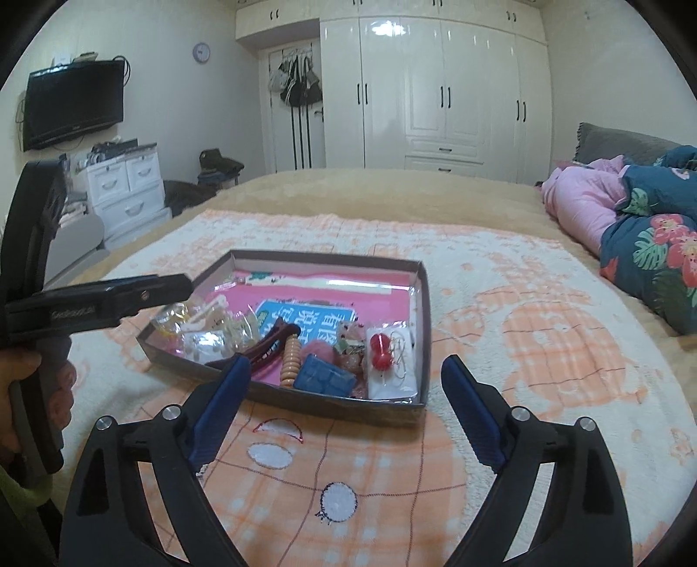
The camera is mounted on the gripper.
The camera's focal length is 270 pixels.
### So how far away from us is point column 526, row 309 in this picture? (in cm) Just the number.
30.4

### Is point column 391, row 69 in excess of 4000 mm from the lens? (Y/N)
N

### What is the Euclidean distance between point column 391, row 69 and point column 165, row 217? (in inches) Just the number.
91.7

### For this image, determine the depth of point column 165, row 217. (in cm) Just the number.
138.6

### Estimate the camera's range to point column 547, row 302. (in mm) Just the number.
312

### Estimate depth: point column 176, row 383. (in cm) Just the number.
22.4

